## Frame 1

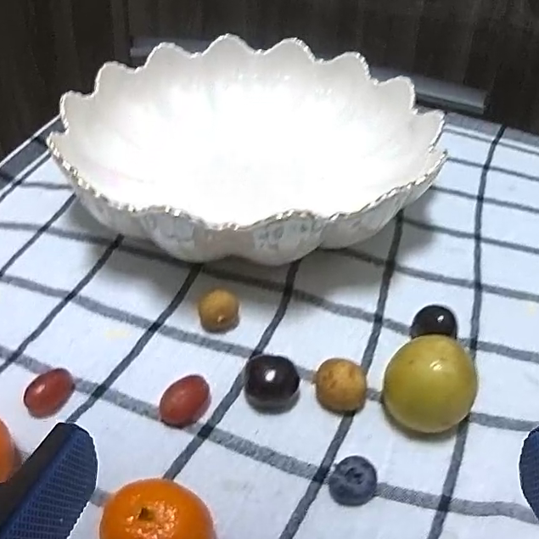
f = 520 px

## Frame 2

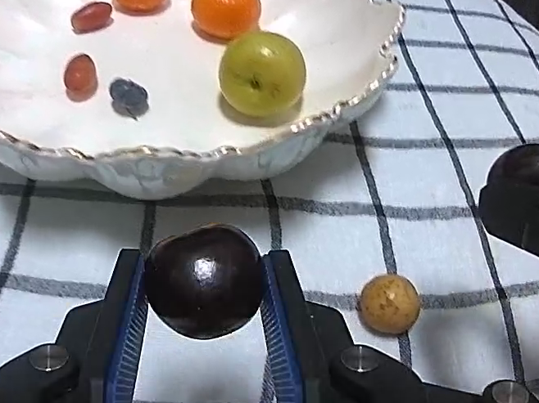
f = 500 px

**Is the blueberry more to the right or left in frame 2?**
Left

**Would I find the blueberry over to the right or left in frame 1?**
Right

